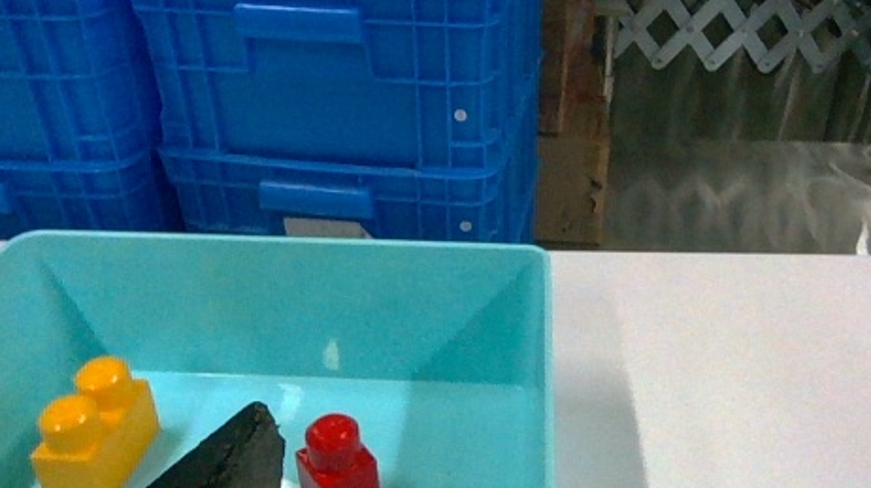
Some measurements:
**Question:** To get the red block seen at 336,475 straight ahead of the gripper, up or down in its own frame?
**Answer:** down

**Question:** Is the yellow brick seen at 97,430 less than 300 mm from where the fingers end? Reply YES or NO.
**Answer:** NO

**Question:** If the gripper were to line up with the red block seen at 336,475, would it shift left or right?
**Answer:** left

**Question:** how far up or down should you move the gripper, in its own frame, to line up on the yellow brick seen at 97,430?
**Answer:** down by 205 mm

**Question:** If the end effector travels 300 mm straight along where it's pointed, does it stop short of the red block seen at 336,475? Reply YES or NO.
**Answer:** NO

